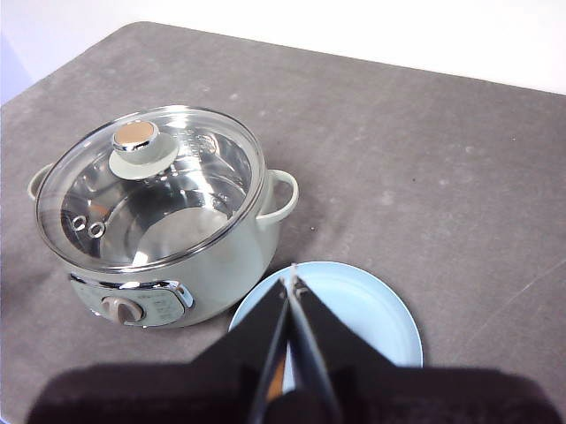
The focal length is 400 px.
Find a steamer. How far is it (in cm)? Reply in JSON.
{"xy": [225, 260], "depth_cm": 39.8}
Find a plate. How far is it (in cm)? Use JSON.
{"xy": [375, 310], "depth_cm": 44.5}
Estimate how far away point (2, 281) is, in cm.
52.0
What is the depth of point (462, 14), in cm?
66.6
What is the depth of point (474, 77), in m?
0.728
